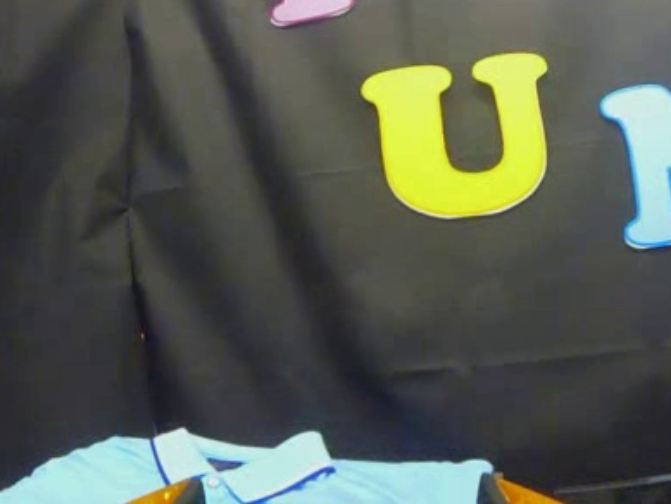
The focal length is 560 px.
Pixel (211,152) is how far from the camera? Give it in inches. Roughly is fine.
41 inches
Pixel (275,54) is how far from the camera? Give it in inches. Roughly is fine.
41 inches
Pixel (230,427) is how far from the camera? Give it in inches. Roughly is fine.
39 inches
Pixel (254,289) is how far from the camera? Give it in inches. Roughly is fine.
40 inches
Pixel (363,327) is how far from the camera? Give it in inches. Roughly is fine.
39 inches
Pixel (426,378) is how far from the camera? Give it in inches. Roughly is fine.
37 inches
